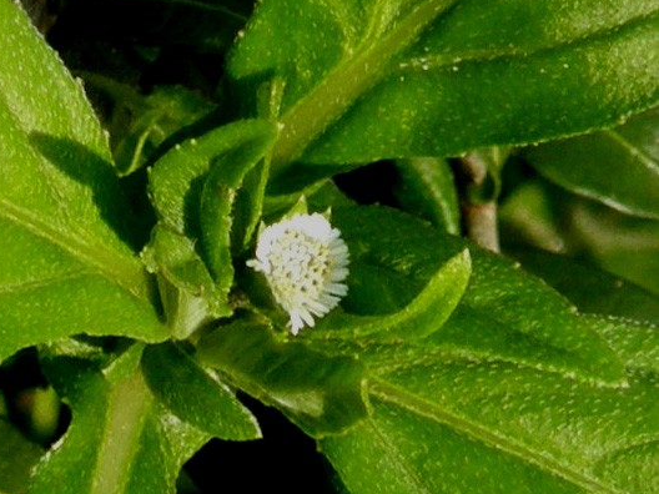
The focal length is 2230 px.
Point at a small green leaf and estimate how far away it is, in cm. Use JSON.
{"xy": [204, 217], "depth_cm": 13.8}
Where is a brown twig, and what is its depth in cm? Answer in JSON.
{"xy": [478, 207], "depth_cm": 19.3}
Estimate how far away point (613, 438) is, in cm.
15.0
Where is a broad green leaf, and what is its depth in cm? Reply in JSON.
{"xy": [482, 307], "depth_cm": 14.5}
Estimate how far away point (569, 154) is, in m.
0.199
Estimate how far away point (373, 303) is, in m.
0.145
